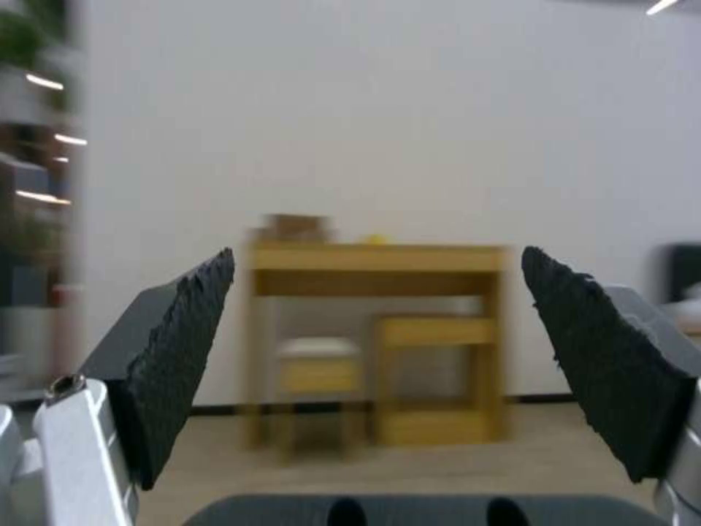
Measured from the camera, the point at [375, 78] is two hundred twenty-three centimetres away.
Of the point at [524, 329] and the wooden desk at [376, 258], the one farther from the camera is the point at [524, 329].
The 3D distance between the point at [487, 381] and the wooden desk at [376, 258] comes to seventy-six centimetres.
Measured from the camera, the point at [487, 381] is one hundred eighty-seven centimetres away.
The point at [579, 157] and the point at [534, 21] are seventy-four centimetres apart.
